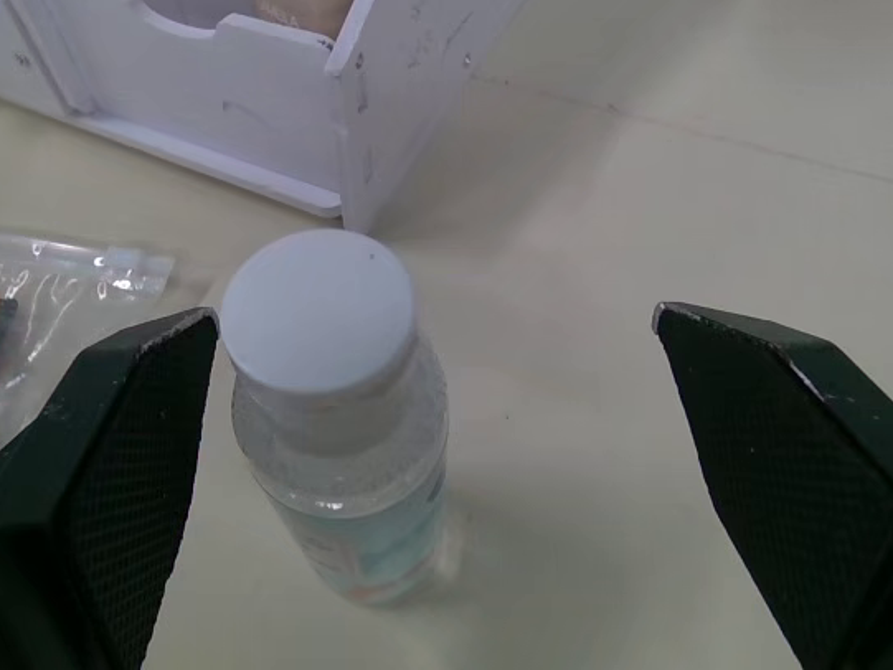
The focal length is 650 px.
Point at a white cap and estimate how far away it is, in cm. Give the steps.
Location: (317, 314)
Endpoints: (223, 331), (413, 293)
Size in pixels = sqrt((413 - 223)**2 + (331 - 293)**2) = 194 px
Physical size ~ 2.6 cm
Distance = focal length * physical size / size in pixels = 650 * 2.6 / 194 = 8.7 cm
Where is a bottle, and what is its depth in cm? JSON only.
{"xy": [339, 410], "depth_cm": 8.7}
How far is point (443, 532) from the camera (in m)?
0.166
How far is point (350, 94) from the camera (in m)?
0.174
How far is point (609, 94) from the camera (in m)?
0.265
